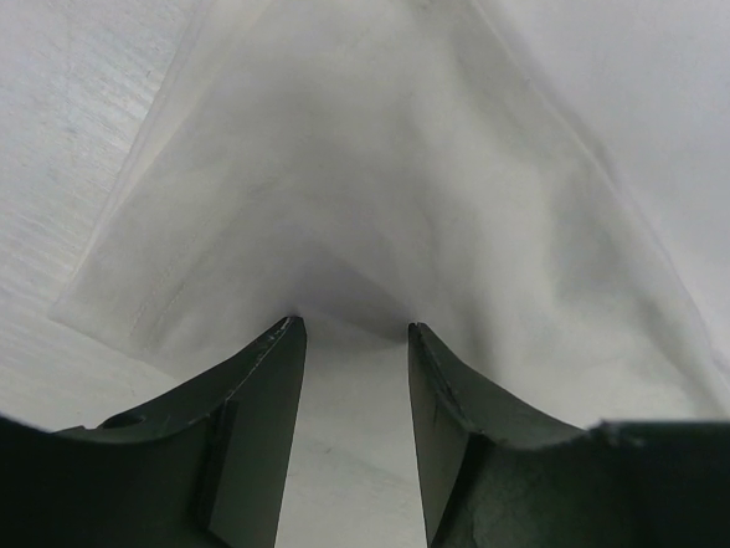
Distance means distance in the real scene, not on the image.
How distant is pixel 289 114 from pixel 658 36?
0.315 feet

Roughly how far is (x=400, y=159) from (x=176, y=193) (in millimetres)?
60

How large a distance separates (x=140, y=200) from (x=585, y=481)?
0.414 feet

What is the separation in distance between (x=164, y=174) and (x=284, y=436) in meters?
0.075

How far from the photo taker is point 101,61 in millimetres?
114

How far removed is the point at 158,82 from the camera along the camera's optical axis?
117 millimetres

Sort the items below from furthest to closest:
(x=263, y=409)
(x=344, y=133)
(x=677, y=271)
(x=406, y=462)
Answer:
(x=406, y=462) > (x=677, y=271) > (x=344, y=133) > (x=263, y=409)

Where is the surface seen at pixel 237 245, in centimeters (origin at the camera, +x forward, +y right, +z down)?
(13.8, -3.6, -0.8)

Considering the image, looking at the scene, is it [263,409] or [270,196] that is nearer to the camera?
[263,409]

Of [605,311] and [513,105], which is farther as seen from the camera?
[605,311]

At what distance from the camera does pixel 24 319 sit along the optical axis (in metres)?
0.142

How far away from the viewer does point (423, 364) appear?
10.9 centimetres

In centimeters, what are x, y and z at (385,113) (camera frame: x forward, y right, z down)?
(12.5, 0.5, -4.1)

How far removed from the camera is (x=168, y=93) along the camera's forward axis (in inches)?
4.67

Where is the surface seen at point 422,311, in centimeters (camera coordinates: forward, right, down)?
(15.3, 1.8, 1.2)

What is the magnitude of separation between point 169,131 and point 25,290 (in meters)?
0.064

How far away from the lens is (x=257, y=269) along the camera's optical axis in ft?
0.465

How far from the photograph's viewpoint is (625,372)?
17.2 cm

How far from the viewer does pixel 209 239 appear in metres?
0.136

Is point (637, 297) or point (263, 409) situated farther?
point (637, 297)

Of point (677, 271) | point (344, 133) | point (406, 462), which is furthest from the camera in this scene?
point (406, 462)

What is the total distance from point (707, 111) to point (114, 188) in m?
0.162

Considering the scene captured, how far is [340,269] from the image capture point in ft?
0.473
